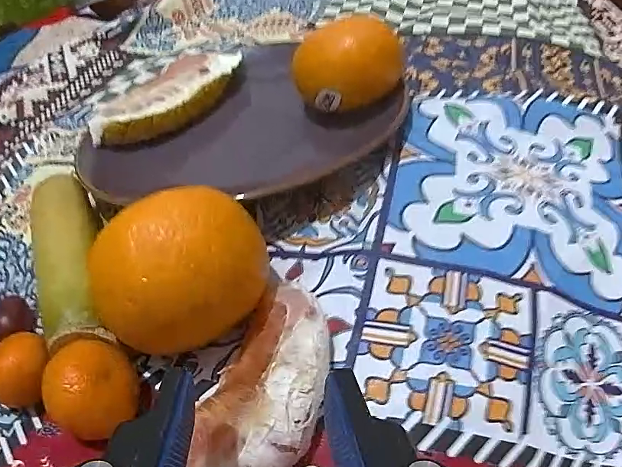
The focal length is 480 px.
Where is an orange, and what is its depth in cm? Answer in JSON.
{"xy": [177, 264], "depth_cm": 14.7}
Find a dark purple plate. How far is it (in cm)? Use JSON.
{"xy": [258, 143], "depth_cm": 25.6}
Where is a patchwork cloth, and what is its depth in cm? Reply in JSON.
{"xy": [538, 285], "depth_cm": 16.6}
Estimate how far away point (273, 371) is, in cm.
15.0
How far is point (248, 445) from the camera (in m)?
0.14
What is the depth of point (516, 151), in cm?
21.5
